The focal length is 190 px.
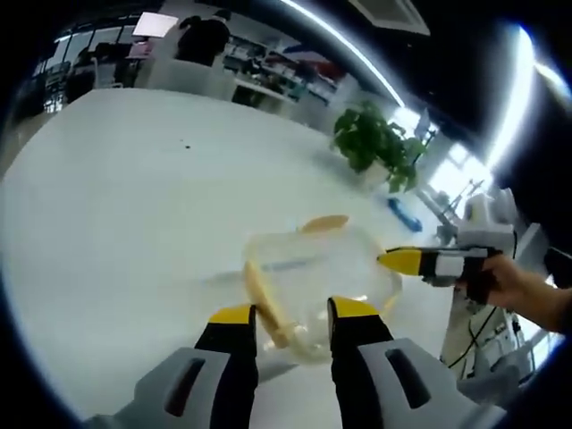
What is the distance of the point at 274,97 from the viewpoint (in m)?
2.31

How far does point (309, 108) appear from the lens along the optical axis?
11.355ft

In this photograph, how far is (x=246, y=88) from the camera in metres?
2.26

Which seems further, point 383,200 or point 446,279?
point 383,200

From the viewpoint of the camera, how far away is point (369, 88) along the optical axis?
3.51 m

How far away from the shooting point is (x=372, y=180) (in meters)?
0.58

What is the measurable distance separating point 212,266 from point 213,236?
0.04 meters

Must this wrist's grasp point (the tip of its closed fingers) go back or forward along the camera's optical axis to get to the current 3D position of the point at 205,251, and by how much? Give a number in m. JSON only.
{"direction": "forward", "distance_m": 0.067}

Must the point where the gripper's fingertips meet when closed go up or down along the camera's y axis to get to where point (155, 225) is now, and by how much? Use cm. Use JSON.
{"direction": "up", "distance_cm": 4.0}

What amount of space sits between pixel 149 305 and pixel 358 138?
0.66 metres

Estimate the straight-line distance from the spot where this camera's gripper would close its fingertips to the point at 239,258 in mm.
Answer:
101

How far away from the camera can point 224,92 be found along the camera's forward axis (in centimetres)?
73.1

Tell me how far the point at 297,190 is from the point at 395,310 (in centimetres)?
30.1

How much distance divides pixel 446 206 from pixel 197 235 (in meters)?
4.14

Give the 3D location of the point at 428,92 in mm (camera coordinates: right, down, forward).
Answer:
(2873, -2591, 2531)

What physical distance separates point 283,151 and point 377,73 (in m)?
4.12

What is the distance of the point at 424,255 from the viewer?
161 mm

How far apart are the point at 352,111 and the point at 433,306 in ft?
2.08

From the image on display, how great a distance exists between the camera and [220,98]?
742 mm

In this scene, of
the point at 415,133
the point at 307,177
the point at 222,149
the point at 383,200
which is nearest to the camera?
the point at 222,149

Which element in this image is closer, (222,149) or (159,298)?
(159,298)

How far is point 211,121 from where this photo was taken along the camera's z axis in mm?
488

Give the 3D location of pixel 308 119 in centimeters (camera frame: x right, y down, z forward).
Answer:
(36.3, -202.4, 359.2)

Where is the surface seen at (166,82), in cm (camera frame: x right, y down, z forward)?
(-54.7, -58.6, 53.7)

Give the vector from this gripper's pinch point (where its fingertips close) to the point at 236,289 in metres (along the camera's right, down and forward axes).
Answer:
(-0.053, 0.023, 0.052)

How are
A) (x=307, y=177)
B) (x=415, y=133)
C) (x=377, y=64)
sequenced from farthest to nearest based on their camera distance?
(x=377, y=64)
(x=415, y=133)
(x=307, y=177)
